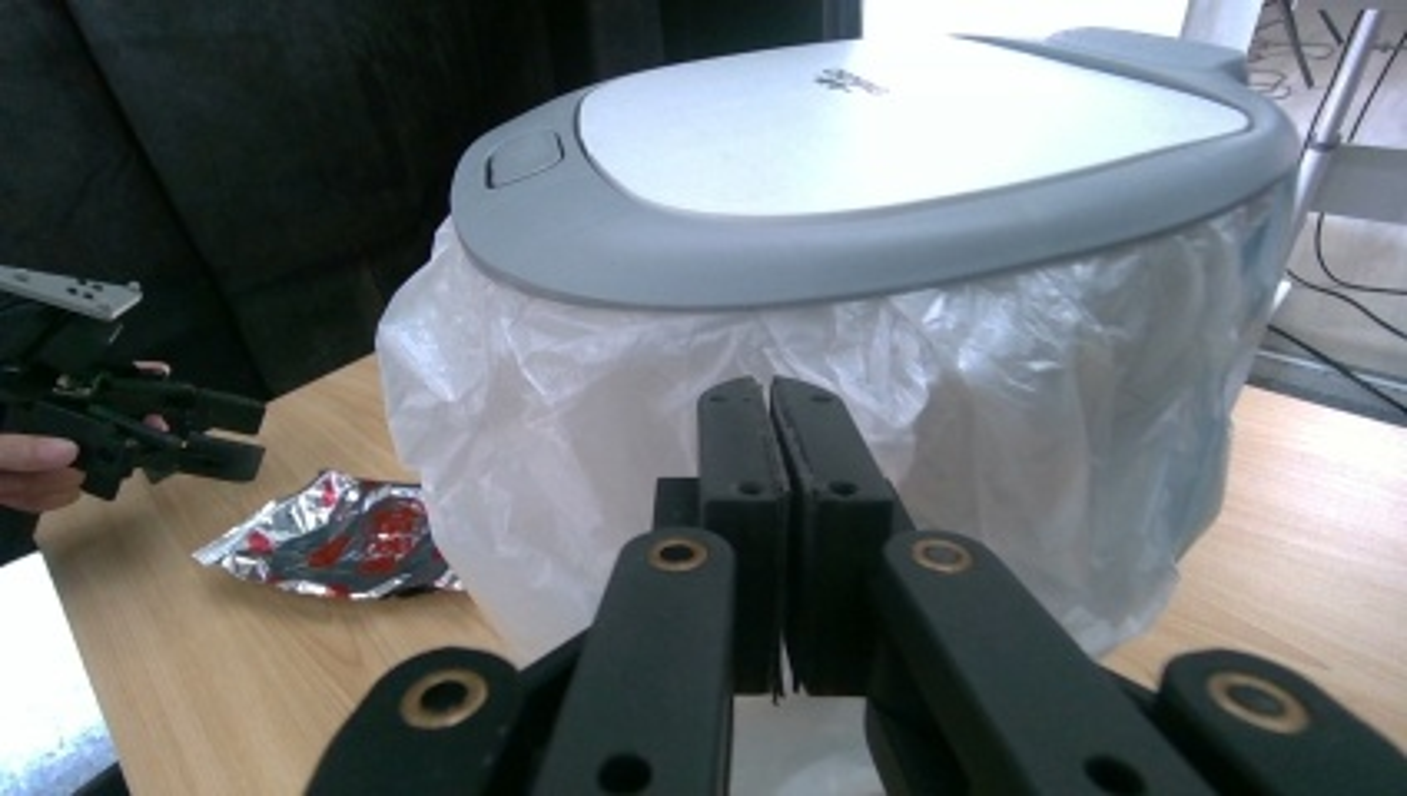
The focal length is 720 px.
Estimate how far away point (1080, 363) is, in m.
0.14
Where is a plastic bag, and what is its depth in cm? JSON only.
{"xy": [1036, 383], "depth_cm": 13.4}
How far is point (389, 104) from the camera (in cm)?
126.8
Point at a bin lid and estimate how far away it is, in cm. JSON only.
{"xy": [837, 170], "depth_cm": 15.2}
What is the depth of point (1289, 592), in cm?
34.5
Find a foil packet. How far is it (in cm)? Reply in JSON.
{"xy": [333, 542], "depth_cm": 42.0}
